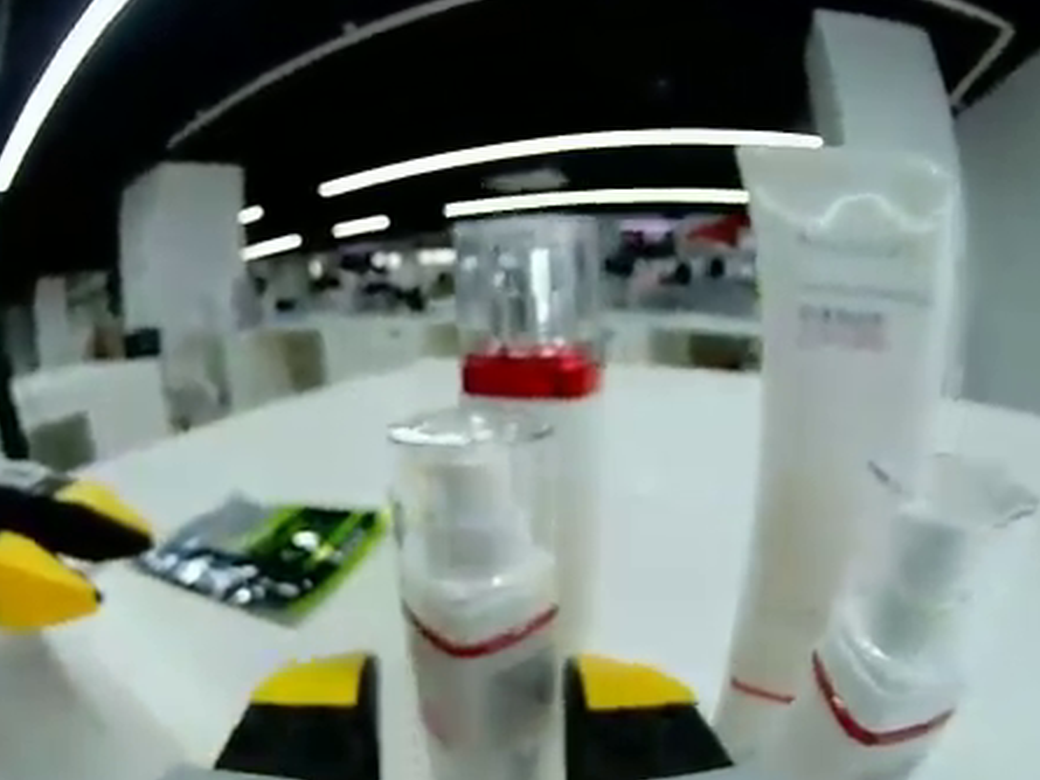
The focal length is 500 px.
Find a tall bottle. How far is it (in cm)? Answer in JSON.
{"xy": [470, 465], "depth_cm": 8.6}
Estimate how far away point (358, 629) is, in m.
0.22
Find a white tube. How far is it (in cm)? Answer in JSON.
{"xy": [854, 227], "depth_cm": 8.0}
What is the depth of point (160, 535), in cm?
30.9
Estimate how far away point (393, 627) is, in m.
0.22
